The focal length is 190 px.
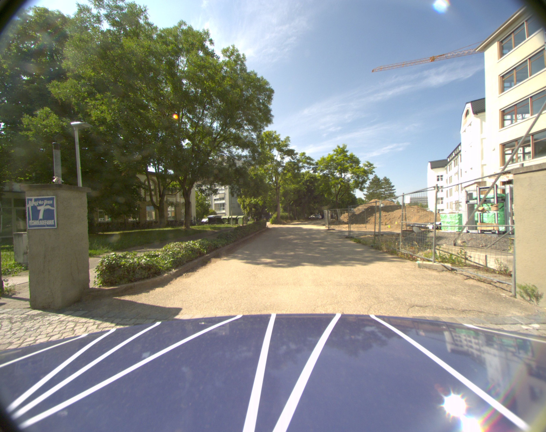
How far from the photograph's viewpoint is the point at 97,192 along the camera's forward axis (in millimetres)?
11340

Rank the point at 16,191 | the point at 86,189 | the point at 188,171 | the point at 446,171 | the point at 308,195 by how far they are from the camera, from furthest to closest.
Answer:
the point at 446,171 → the point at 308,195 → the point at 16,191 → the point at 86,189 → the point at 188,171

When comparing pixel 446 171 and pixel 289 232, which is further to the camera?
pixel 446 171

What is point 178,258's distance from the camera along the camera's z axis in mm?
4883

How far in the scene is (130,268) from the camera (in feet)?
12.6

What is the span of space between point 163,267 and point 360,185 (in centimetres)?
2839

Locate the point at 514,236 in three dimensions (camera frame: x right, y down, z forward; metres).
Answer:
(3.52, 0.27, 2.81)

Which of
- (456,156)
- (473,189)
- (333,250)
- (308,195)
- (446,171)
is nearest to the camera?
(473,189)

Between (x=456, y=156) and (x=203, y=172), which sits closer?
(x=203, y=172)

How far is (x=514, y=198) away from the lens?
2.78 m

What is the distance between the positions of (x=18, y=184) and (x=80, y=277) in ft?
79.2

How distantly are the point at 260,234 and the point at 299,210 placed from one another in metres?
36.2

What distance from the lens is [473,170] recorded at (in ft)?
105

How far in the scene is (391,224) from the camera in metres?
22.2

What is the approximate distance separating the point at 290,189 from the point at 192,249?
2418 cm

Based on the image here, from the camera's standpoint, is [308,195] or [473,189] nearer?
[473,189]

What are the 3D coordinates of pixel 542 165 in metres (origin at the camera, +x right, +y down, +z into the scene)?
(24.94, -4.91, 17.81)

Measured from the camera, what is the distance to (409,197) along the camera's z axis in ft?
18.7

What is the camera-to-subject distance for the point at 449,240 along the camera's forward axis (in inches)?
316

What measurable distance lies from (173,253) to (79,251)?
1.93m

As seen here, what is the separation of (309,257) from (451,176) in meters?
78.8

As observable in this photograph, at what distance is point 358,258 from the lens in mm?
6513

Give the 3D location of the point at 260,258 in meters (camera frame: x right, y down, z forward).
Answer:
(-0.52, 1.46, 7.01)
